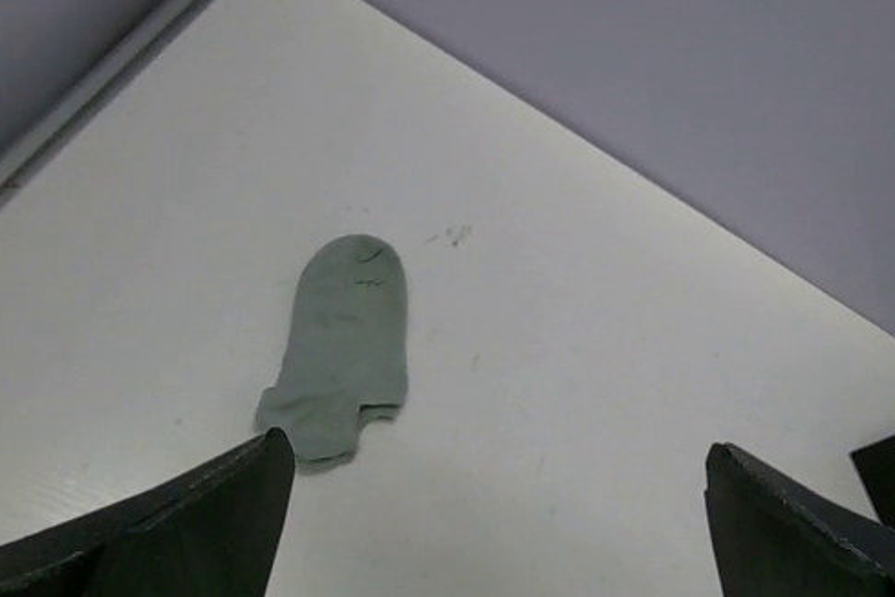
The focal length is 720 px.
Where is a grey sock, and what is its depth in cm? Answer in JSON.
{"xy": [337, 354], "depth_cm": 46.2}
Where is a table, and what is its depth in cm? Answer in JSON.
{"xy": [584, 477], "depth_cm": 51.6}
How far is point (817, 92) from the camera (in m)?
0.55
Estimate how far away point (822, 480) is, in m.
0.62
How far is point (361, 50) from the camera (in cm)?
58.6
